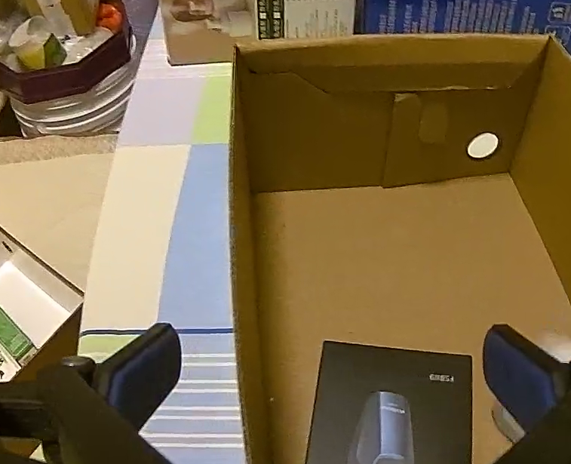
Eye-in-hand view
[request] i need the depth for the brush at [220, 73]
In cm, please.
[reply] No brush in view
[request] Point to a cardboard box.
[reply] [425, 201]
